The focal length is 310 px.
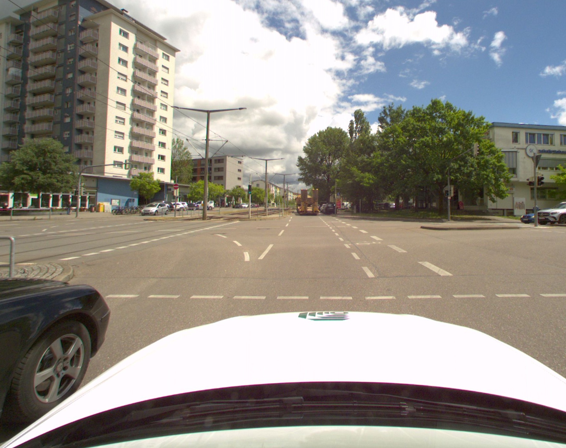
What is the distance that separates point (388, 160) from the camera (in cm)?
3608

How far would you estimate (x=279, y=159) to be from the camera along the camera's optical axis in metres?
56.7

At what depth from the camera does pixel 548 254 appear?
7.47 meters

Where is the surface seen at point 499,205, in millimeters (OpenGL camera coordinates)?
(25476, 2024, -33285)

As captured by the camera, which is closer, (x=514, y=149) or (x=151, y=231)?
(x=151, y=231)

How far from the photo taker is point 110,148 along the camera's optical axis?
59174 millimetres

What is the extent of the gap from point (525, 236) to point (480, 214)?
24045 millimetres

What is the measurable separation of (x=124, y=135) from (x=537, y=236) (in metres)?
66.3

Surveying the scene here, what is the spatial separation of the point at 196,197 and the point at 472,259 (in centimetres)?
6251

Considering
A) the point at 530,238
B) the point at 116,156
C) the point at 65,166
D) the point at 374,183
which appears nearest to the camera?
the point at 530,238

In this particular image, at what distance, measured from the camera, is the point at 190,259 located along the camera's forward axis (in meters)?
8.58

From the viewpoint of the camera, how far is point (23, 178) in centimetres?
3770

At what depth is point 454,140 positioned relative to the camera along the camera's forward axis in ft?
85.2

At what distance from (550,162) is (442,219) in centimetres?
1812

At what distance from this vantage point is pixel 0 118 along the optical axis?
6958 centimetres

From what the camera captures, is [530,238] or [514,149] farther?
[514,149]

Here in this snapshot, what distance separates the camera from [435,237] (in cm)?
1195

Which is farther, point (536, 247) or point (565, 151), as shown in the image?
point (565, 151)

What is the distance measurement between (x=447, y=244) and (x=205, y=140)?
897 inches

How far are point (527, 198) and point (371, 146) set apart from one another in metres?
21.2

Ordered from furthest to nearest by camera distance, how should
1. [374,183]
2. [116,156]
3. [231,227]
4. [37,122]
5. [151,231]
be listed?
[37,122]
[116,156]
[374,183]
[231,227]
[151,231]

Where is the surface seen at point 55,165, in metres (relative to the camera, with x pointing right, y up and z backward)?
(-27.16, 7.15, -40.31)

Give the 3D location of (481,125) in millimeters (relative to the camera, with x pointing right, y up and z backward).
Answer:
(19615, 9459, -27462)
